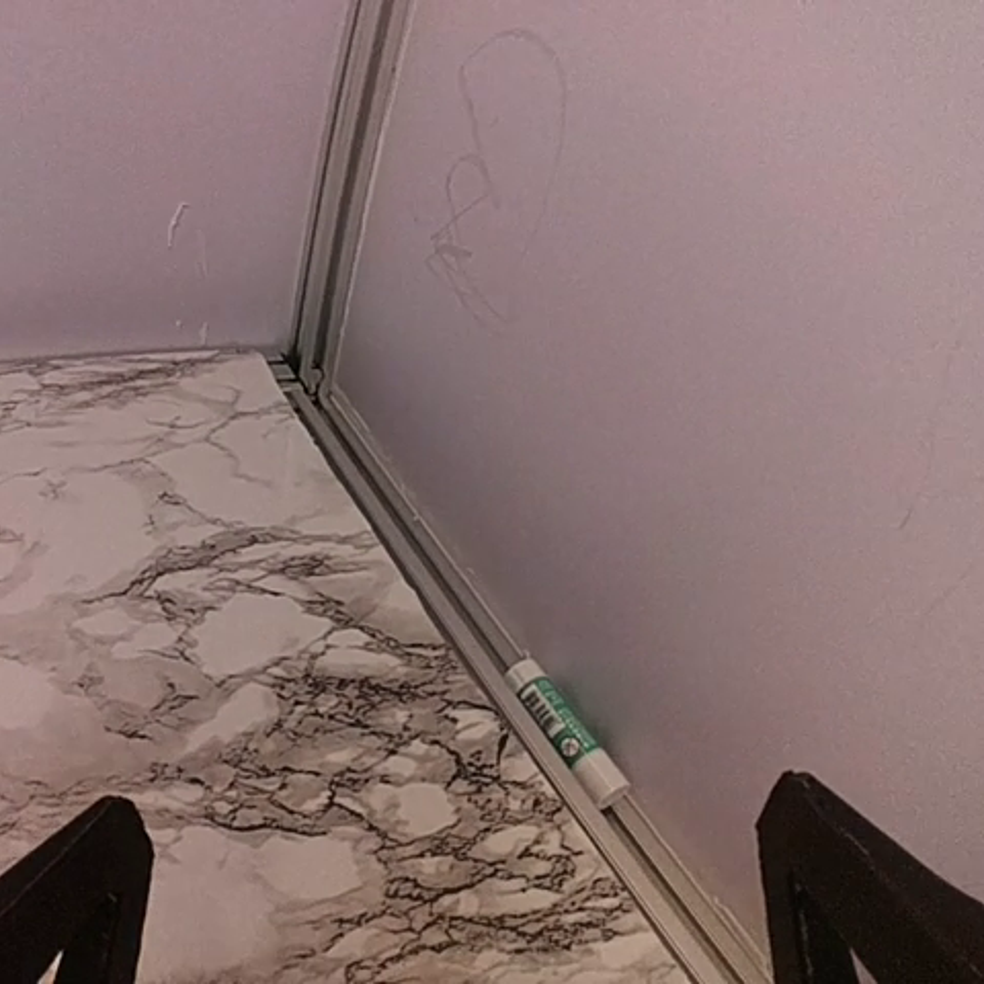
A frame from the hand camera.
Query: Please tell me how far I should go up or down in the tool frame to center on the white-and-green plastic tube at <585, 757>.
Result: down: 150 mm
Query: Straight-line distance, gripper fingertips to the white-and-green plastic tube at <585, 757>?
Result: 223 mm
